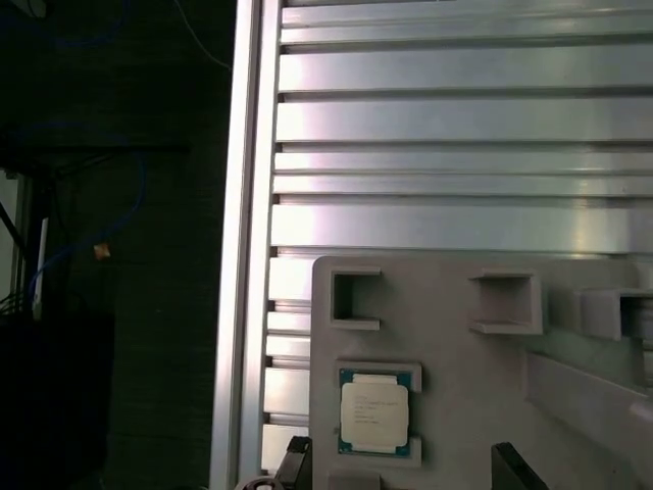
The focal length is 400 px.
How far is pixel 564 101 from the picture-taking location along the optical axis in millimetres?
284

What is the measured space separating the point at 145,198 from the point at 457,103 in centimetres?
106.1

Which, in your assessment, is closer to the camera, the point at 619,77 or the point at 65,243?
the point at 619,77

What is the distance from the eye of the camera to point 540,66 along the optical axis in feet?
0.945

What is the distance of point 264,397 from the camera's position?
288 mm

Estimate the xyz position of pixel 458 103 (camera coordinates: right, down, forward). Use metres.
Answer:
(0.094, -0.106, 0.291)

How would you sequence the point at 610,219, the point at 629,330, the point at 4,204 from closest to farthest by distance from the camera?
the point at 629,330
the point at 610,219
the point at 4,204

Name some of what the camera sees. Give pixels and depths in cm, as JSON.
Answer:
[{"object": "cpu", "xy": [375, 410], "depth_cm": 26.0}]

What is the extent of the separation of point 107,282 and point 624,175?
1205 mm

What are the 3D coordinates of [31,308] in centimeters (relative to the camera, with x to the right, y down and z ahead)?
(-77.3, 15.2, 103.7)

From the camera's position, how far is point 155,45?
1.203 meters

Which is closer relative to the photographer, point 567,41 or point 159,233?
point 567,41

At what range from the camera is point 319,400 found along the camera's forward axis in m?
0.276

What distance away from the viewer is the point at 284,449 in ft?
0.922

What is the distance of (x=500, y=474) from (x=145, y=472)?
122.0 centimetres

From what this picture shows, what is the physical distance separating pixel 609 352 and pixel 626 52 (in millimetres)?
210

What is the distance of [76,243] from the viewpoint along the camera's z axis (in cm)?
115.4

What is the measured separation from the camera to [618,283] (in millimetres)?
267
